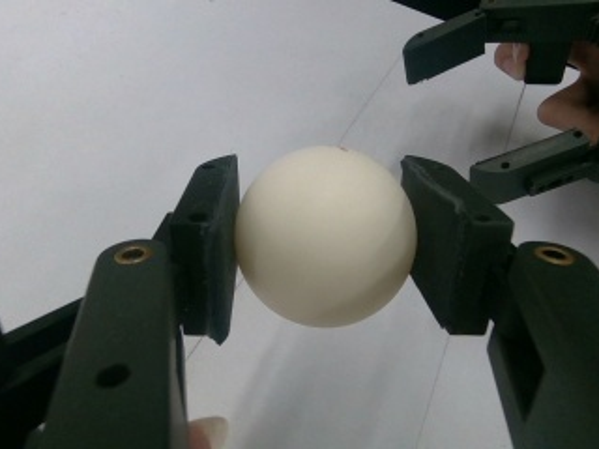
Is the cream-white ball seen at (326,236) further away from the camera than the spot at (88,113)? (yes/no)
No
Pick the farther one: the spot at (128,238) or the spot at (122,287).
spot at (128,238)
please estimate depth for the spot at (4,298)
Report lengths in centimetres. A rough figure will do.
16
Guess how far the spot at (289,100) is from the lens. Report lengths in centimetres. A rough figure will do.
26
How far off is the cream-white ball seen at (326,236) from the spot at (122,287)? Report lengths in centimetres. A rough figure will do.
3
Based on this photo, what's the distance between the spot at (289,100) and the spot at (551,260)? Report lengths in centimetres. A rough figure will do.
22
